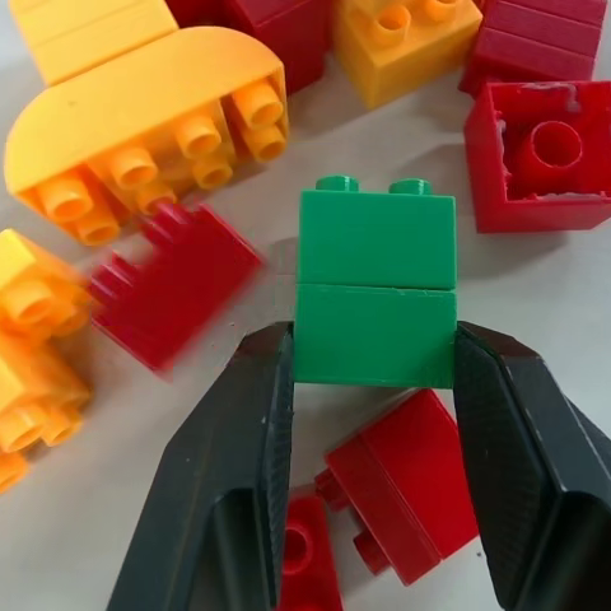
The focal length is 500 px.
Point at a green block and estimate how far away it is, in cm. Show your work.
Position in the image: (363, 336)
Opposite edges: (294, 332), (453, 340)
Apparent size = √((453 - 294)² + (340 - 332)²) = 159 px
Physical size ≈ 3.0 cm
Distance = focal length × physical size / apparent size = 500 × 3.0 / 159 = 9.4 cm
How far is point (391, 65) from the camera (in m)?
0.12
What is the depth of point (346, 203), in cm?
9.8
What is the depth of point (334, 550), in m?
0.11
